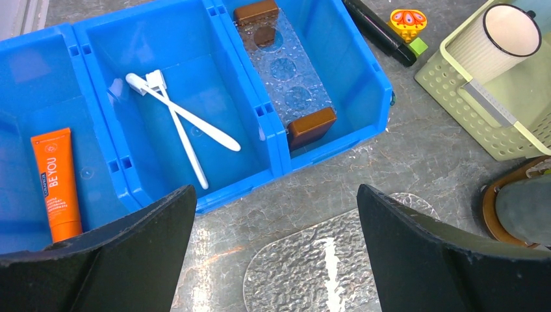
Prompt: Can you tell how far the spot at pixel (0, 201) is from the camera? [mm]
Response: 295 millimeters

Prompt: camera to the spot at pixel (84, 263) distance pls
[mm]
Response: 64 millimeters

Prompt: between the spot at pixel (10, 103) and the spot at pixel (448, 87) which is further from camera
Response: the spot at pixel (448, 87)

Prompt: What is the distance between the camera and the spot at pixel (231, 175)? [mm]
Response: 387 millimeters

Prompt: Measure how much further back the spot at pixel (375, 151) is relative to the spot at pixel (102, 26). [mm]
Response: 119 millimeters

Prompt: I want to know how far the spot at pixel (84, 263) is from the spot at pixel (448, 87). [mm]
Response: 480 millimeters

